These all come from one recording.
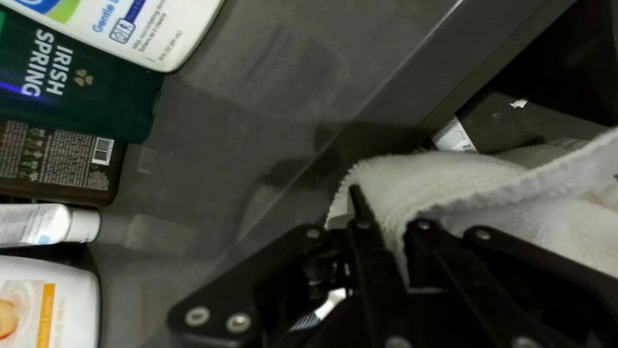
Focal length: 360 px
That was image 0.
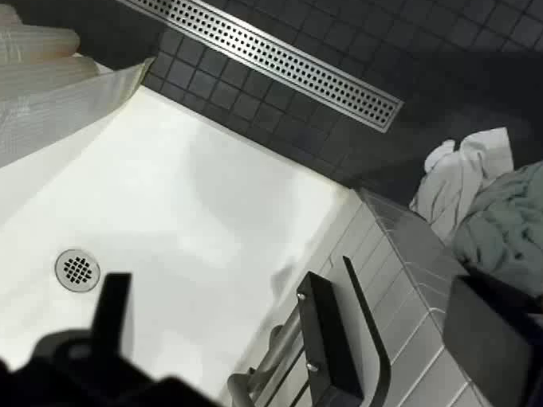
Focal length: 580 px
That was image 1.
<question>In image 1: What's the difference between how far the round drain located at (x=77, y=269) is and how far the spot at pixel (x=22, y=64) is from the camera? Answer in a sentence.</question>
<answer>Measured from the camera, the round drain located at (x=77, y=269) sits behind the spot at pixel (x=22, y=64) by 24.1 in.</answer>
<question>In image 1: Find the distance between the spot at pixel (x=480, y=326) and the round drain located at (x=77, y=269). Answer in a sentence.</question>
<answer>The actual distance between the spot at pixel (x=480, y=326) and the round drain located at (x=77, y=269) is close to 53.9 in.</answer>
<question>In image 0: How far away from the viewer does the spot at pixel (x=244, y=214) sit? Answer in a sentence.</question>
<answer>In camera coordinates, the spot at pixel (x=244, y=214) has a depth of 7.1 in.</answer>
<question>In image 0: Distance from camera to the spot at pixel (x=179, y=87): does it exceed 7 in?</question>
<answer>yep</answer>
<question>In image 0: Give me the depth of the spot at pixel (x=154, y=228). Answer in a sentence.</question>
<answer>The estimated depth of the spot at pixel (x=154, y=228) from the camera is 9.7 in.</answer>
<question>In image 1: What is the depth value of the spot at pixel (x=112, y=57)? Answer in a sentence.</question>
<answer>The depth of the spot at pixel (x=112, y=57) is 49.3 in.</answer>
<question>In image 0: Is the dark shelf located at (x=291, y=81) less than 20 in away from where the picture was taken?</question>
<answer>yep</answer>
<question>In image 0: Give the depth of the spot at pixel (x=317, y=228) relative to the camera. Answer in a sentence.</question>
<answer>The picture puts the spot at pixel (x=317, y=228) at a depth of 4.8 in.</answer>
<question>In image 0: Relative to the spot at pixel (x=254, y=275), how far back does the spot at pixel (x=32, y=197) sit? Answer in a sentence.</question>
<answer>Relative to the spot at pixel (x=254, y=275), the spot at pixel (x=32, y=197) is further back by 6.7 in.</answer>
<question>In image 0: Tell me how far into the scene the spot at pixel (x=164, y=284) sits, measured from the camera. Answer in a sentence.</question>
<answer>The distance from the camera to the spot at pixel (x=164, y=284) comes out to 8.7 in.</answer>
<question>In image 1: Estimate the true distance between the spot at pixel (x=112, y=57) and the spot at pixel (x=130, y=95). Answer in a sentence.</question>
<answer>The spot at pixel (x=112, y=57) and the spot at pixel (x=130, y=95) sit about 3.6 in from each other.</answer>
